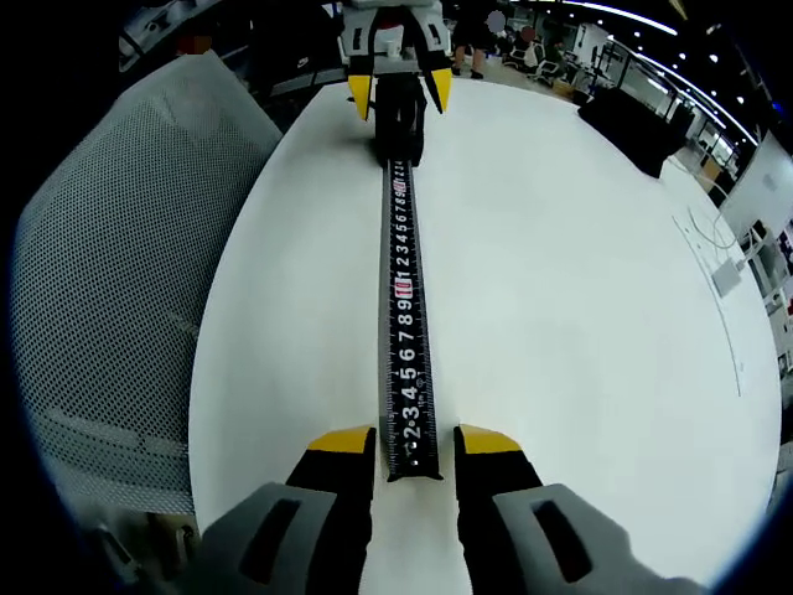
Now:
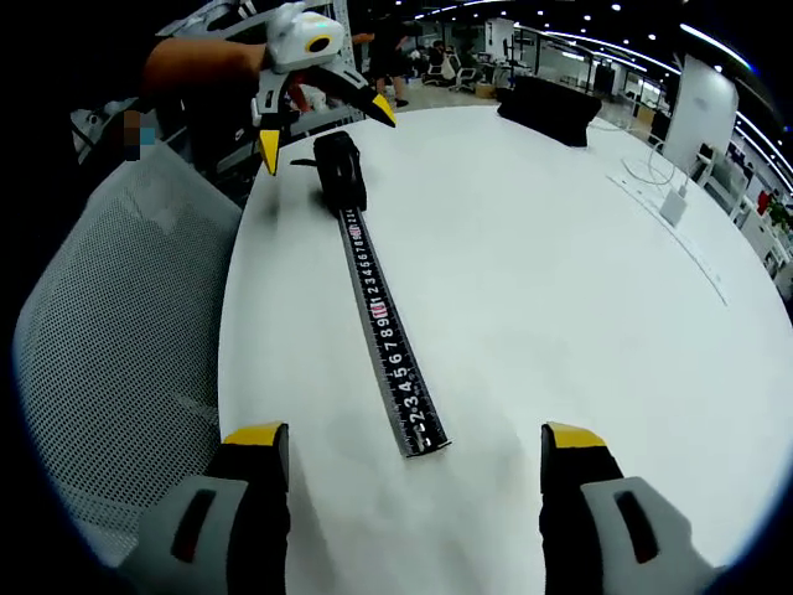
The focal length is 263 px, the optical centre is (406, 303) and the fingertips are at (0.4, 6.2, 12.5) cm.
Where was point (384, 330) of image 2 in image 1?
[403, 315]
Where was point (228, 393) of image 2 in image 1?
[214, 322]
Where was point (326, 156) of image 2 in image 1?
[388, 98]
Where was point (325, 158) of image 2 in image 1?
[386, 99]
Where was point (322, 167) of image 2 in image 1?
[381, 110]
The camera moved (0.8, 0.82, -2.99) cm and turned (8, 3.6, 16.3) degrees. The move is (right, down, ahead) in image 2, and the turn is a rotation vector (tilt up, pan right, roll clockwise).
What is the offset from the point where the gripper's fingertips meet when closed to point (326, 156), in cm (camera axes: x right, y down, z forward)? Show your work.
In image 1: (388, 98)
Lens distortion: too large to triangulate
Estimated depth ≈ 23.1 cm
Right of the camera ≈ -8.2 cm
Down from the camera ≈ -15.1 cm
From the fingertips = (right, down, depth) - fingertips = (-8.2, -15.1, 23.1) - (0.4, 6.2, 12.5) = (-8.6, -21.3, 10.6) cm
Would closing now pinch that exact spot? no
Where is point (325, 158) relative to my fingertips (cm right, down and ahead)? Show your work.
In image 1: (386, 99)
Lens distortion: too large to triangulate
Estimated depth ≈ 23.2 cm
Right of the camera ≈ -8.4 cm
Down from the camera ≈ -15.0 cm
From the fingertips = (right, down, depth) - fingertips = (-8.4, -15.0, 23.2) - (0.4, 6.2, 12.5) = (-8.8, -21.2, 10.7) cm
Would closing now pinch that exact spot? no
